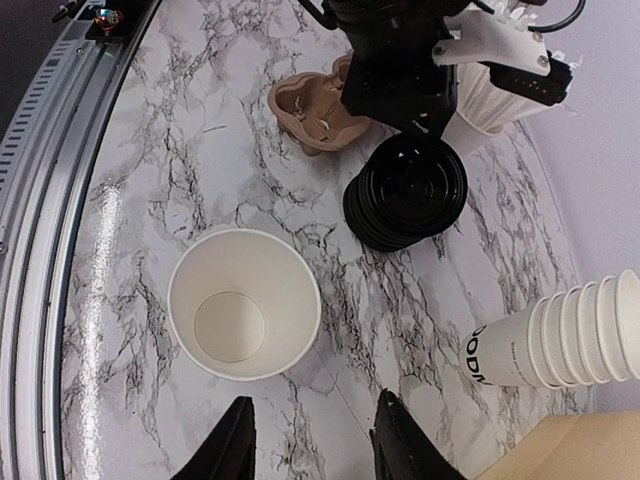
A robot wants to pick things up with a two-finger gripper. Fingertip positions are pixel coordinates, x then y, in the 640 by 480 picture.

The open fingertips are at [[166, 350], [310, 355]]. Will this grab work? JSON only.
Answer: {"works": true}

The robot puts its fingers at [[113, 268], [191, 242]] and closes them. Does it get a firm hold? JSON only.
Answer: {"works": false, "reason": "finger_hits_object"}

